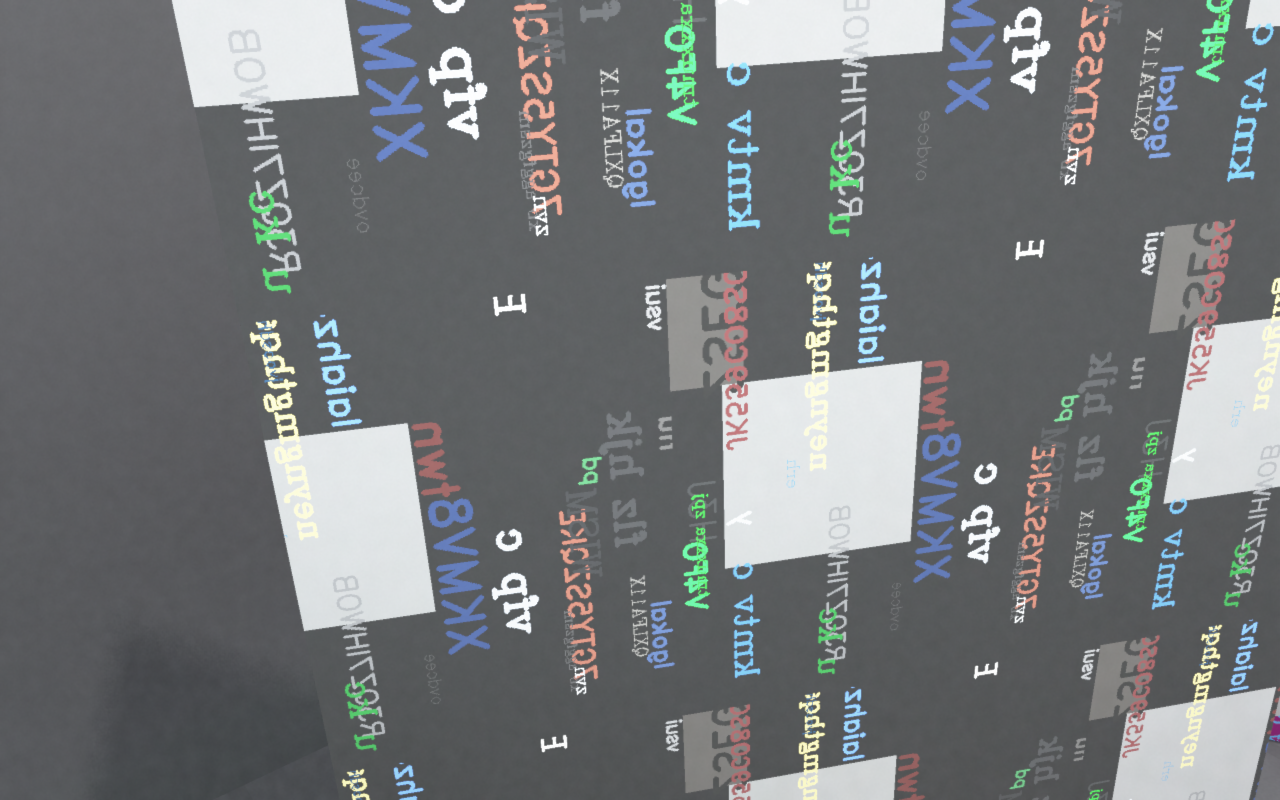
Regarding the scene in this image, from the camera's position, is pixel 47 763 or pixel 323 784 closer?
pixel 323 784

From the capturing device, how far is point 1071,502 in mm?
197

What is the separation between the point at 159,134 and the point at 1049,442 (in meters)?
0.26

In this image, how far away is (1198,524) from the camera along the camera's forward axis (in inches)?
8.07

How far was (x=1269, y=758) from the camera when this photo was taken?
311 millimetres

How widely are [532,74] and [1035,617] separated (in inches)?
5.37

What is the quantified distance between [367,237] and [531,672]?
0.08 meters

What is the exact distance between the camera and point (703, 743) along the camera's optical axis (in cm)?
20.3

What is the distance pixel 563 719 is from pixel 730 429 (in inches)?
2.44

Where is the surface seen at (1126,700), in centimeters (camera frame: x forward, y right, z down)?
(22.0, 9.8, 6.1)

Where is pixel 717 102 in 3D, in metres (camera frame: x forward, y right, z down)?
(0.156, 0.011, -0.043)

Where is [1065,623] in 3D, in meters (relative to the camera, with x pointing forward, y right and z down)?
(0.209, 0.081, 0.043)

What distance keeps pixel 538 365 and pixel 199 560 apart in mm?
248

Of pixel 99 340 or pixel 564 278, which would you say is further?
pixel 99 340

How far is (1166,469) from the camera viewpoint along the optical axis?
19.8 centimetres

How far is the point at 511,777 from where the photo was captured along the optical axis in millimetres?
198

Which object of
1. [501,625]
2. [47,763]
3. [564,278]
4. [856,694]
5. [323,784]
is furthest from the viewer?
[47,763]

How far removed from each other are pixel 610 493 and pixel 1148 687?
0.12 meters

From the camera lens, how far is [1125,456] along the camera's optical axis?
0.641 ft

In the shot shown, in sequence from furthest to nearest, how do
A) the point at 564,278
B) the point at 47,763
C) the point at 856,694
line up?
the point at 47,763 > the point at 856,694 > the point at 564,278

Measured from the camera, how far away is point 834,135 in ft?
0.53

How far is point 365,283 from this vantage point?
0.515 ft
